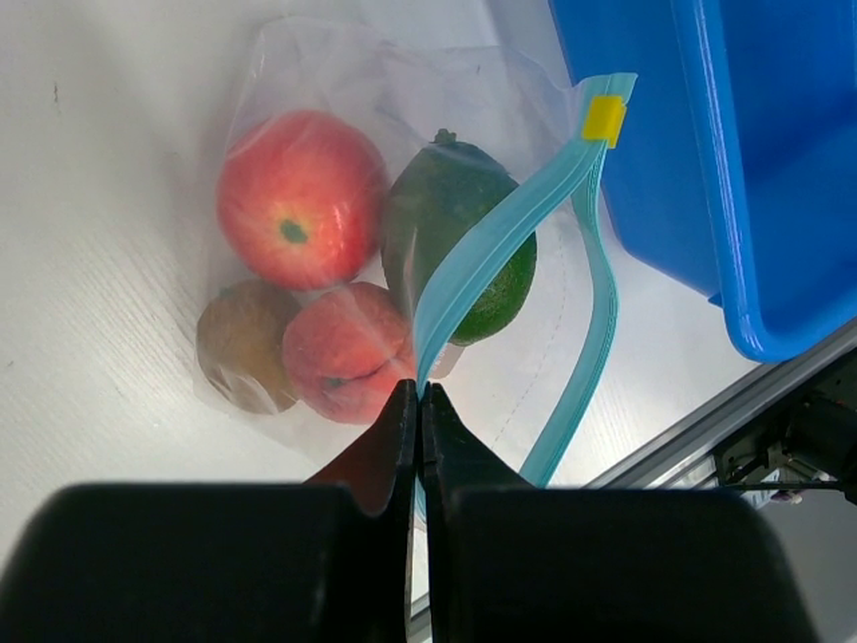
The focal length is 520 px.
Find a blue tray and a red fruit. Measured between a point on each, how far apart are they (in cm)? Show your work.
Blue tray: at (730, 173), depth ≈ 22.0 cm
Red fruit: at (301, 188), depth ≈ 20.7 cm
Difference in the image plane ≈ 17.9 cm
Depth difference = 22.0 - 20.7 = 1.3 cm
Straight-line distance = √(difference in the image plane² + depth difference²) = √(17.9² + 1.3²) = 17.9 cm
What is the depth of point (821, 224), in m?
0.321
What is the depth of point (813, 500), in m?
0.572
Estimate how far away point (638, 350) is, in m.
0.404
